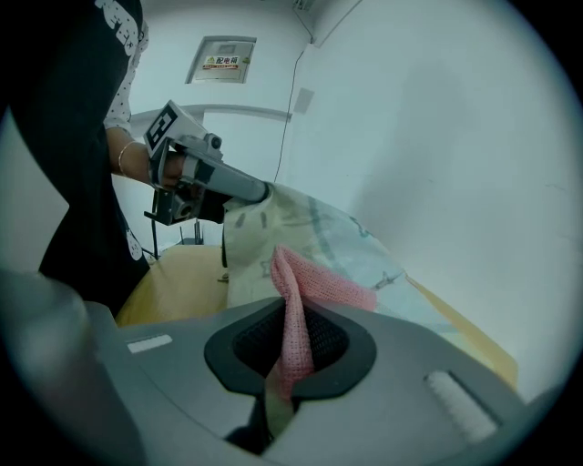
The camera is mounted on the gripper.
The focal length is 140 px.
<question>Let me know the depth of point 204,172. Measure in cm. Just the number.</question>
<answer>12.5</answer>
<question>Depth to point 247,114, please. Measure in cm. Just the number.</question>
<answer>80.8</answer>
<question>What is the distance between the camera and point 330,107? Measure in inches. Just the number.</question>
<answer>22.9</answer>
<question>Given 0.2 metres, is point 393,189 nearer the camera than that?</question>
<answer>Nope.</answer>
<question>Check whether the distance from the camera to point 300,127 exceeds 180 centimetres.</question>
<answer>Nope.</answer>
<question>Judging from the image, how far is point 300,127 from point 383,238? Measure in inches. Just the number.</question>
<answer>39.1</answer>
